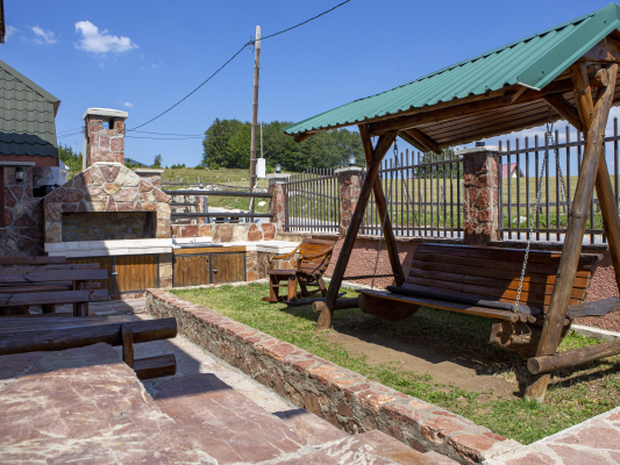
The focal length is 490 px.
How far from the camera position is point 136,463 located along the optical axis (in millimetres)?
1086

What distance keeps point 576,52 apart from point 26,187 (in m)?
8.52

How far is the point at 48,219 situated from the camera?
8421 millimetres

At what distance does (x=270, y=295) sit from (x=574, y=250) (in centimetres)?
472

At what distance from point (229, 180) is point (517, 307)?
152 feet

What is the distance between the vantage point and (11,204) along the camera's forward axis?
8506 millimetres

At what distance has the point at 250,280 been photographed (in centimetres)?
1021

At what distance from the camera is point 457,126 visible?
18.7 feet

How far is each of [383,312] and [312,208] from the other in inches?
201

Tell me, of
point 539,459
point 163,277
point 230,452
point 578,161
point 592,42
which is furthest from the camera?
point 163,277

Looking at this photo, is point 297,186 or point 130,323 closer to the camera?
point 130,323

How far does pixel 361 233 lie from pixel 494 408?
5425mm

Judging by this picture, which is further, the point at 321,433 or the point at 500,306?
the point at 500,306

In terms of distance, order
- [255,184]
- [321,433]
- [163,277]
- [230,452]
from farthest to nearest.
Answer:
[255,184] → [163,277] → [321,433] → [230,452]

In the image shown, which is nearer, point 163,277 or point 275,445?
point 275,445

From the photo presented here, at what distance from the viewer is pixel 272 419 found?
216 cm

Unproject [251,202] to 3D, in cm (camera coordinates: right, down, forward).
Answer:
(-159, -82, 1367)

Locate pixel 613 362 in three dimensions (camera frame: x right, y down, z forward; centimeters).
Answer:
(256, 109, 405)

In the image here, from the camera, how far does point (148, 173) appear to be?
1061cm

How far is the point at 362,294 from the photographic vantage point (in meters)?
5.11

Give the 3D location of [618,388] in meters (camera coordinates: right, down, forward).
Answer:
(2.20, 1.12, 3.43)

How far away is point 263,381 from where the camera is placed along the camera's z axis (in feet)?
14.7

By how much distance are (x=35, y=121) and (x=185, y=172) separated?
44.2 metres
